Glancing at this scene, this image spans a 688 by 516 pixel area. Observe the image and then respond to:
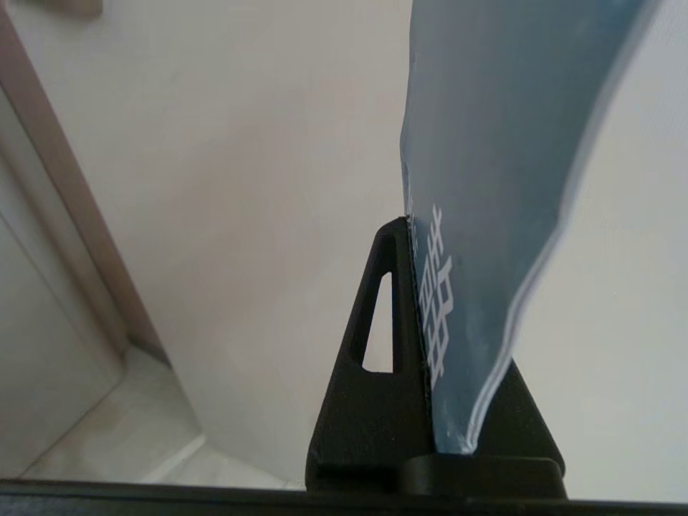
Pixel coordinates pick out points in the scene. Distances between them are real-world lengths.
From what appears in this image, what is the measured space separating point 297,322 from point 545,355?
217mm

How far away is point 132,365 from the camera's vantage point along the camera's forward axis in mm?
1072

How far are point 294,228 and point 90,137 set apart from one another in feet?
0.643

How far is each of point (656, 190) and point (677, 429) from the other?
195mm

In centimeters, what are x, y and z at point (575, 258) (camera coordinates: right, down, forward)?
(12.9, 0.0, 25.5)

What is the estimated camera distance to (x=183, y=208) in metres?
0.393

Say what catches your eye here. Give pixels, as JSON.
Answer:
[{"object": "card", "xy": [487, 215]}]

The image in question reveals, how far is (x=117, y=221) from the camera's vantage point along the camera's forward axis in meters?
0.470

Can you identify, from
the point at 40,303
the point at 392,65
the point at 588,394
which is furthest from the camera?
the point at 40,303

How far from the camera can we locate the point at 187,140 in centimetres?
33.3

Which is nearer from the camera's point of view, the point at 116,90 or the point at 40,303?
the point at 116,90

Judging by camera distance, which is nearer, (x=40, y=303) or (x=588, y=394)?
(x=588, y=394)

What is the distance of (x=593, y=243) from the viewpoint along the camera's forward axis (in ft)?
0.800

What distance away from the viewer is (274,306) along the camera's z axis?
431 mm

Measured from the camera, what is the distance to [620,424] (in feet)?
1.080

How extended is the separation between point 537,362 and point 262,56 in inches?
10.51

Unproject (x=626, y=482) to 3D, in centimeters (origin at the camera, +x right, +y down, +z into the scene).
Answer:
(23.5, 18.7, 37.4)

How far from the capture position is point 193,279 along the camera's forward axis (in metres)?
0.479
